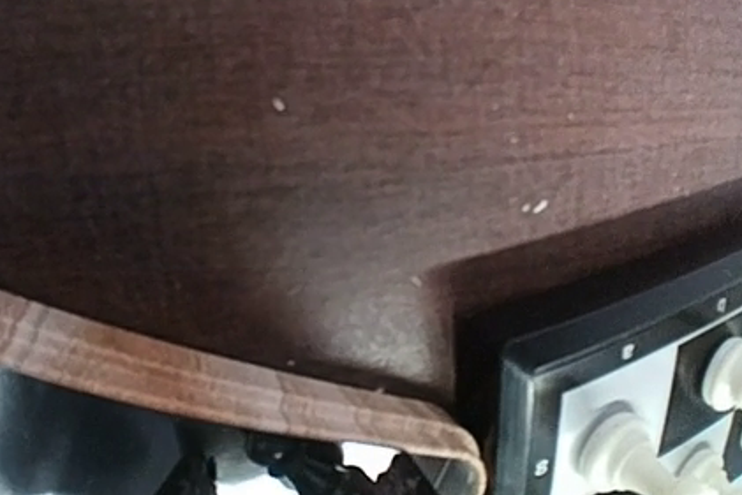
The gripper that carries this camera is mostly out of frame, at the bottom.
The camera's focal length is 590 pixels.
Tell me how much farther the gripper must advance to line up with the board at (637, 354).
-> 0.014 meters.
Is the target, the board at (637, 354), left or right of where the fingers are?
(A) right
(B) left
-> (A) right
